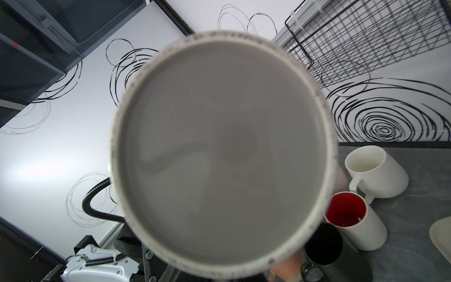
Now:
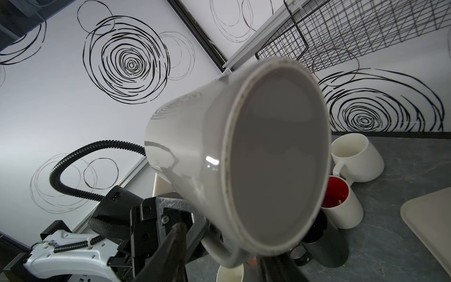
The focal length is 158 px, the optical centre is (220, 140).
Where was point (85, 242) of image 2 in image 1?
[111, 258]
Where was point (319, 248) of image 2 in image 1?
[337, 271]
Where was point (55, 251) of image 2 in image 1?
[86, 264]
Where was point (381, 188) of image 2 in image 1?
[406, 205]
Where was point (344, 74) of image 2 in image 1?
[356, 84]
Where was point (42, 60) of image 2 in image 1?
[78, 92]
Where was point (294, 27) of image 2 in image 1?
[298, 47]
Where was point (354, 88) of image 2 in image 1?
[368, 98]
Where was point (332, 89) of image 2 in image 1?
[345, 99]
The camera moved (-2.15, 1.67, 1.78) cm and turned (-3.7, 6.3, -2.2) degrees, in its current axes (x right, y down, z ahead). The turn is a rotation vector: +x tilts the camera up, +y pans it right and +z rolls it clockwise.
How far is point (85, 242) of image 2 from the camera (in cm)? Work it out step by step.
Match in image 1: (111, 258)
Lens distortion: small, but non-square pixels can throw off triangulation
Depth ≈ 28.0 cm
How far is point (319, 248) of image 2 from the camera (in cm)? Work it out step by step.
Match in image 1: (337, 271)
Lens distortion: small, but non-square pixels can throw off triangulation
Depth ≈ 30.0 cm
